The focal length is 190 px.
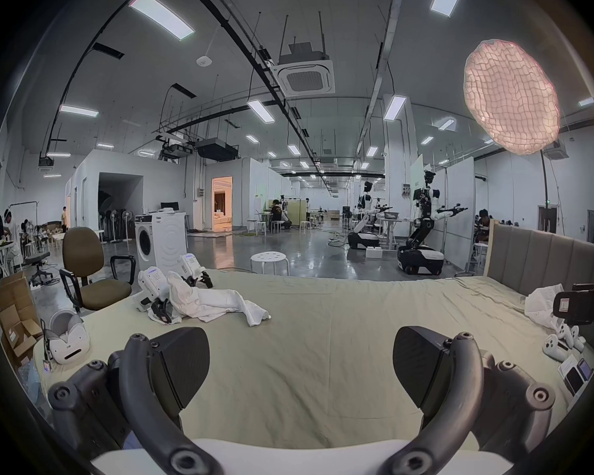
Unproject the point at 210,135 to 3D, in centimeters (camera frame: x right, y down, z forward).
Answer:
(-346.9, -409.6, 623.4)

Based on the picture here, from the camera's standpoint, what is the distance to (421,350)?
69 mm

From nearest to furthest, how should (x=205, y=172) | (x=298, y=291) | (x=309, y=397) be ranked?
1. (x=309, y=397)
2. (x=298, y=291)
3. (x=205, y=172)

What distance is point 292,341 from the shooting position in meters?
0.48

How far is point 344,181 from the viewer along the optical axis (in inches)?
272.57

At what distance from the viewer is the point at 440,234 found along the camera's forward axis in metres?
2.98

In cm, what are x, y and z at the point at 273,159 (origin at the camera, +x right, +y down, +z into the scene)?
(-101.2, -339.0, 764.9)

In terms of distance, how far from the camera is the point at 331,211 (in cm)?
711.0

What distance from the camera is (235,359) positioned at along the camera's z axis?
1.297ft

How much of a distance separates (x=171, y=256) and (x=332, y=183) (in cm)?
625.1

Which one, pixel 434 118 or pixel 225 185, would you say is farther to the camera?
pixel 225 185

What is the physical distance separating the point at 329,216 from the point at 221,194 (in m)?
4.56

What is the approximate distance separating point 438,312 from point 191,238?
261.41 inches

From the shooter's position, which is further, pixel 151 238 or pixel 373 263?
pixel 373 263

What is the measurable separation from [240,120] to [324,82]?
4602 millimetres

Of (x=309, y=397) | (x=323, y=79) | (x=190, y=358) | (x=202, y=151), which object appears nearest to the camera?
(x=190, y=358)

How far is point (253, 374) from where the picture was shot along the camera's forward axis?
35.1 cm

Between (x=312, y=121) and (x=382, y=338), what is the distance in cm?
753.7

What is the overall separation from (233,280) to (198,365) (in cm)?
97.4

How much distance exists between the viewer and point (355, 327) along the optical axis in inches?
21.56

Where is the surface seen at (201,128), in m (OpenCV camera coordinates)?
(-3.855, -4.378, 6.037)

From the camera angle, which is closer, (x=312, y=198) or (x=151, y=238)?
(x=151, y=238)

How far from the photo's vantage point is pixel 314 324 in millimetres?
575
